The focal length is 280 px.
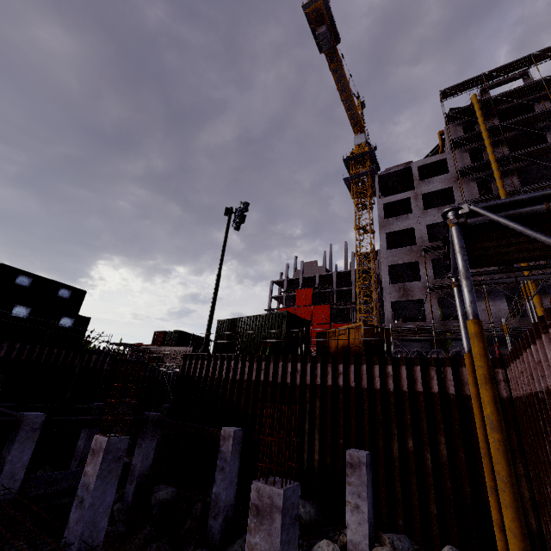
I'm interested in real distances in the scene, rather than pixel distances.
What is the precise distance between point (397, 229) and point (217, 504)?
28597 mm

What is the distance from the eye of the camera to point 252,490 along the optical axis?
4562 millimetres

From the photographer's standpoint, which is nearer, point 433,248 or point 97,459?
point 97,459

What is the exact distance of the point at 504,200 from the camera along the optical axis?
228 cm

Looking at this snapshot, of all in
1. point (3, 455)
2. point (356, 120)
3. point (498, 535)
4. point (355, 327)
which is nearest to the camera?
point (498, 535)

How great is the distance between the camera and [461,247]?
2.31m

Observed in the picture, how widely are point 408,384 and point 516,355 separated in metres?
3.84

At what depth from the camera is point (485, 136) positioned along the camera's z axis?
1042 inches

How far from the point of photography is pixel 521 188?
23750mm

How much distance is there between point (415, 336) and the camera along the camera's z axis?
24.9 meters

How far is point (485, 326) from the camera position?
22734 mm

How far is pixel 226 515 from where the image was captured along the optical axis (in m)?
9.78

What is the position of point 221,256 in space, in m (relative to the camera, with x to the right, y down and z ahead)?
(-3.91, -1.34, 20.00)

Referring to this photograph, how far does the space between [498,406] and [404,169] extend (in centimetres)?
3669

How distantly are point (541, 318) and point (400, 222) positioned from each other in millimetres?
27182

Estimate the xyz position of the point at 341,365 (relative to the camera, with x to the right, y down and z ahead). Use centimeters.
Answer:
(285, 389, 1191)

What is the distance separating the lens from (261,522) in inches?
170

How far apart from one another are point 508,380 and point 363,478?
18.8 feet

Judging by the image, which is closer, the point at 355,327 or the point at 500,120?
the point at 355,327

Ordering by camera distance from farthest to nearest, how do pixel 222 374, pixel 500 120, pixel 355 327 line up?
1. pixel 500 120
2. pixel 222 374
3. pixel 355 327

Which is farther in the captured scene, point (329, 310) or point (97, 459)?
point (329, 310)

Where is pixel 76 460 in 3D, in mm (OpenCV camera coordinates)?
(-10637, 9856, 14703)

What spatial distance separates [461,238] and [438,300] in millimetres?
29245
